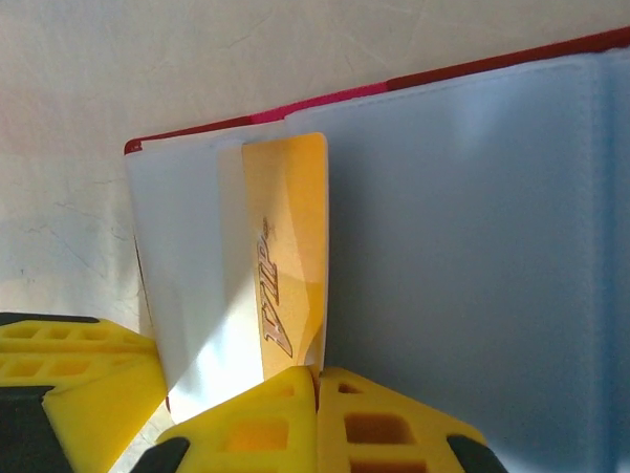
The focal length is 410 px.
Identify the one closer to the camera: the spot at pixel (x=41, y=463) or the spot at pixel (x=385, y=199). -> spot at pixel (x=385, y=199)
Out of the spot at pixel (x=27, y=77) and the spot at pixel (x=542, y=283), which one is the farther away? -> spot at pixel (x=27, y=77)
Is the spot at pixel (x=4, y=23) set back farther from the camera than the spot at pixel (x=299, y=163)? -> Yes
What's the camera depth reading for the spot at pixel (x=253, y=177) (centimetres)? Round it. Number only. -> 10
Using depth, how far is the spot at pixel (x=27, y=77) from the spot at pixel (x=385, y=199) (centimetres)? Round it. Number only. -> 21
